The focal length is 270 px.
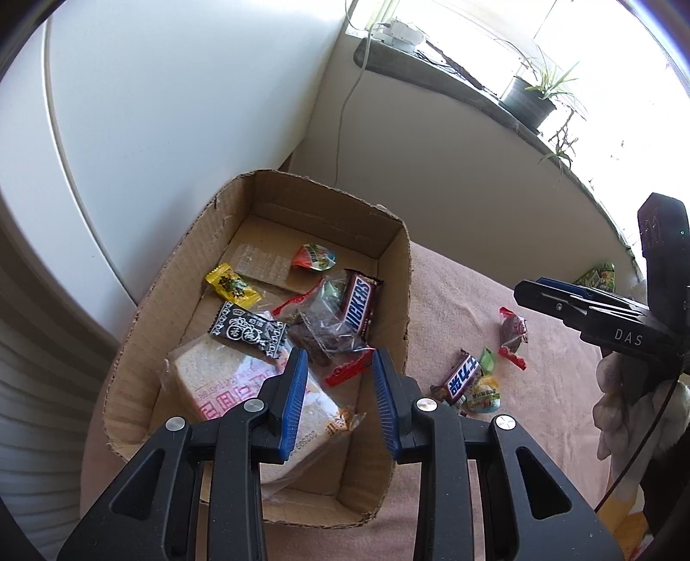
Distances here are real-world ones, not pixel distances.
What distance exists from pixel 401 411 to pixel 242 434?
0.049 metres

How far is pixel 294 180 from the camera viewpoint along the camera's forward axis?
0.778ft

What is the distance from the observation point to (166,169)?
0.557 ft

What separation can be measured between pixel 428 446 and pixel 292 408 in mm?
47

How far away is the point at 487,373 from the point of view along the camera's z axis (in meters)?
0.262

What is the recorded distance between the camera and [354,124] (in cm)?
57.6

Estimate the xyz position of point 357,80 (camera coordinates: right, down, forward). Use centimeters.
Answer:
(4.0, -47.4, 47.4)

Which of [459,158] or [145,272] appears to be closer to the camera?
[145,272]

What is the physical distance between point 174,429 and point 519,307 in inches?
17.29

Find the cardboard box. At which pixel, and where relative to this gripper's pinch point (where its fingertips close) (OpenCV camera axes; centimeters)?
[401,276], offset (5.4, -4.4, 9.6)

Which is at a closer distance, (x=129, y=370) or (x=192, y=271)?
(x=129, y=370)

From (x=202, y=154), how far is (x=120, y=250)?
0.425ft

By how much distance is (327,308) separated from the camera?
7.98 inches

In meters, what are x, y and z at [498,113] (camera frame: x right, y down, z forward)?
(0.389, -0.425, 0.461)

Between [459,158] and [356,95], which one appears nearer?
[356,95]

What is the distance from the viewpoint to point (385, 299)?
239mm

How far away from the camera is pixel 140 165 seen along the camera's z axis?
0.442 ft

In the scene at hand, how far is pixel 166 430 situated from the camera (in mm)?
60
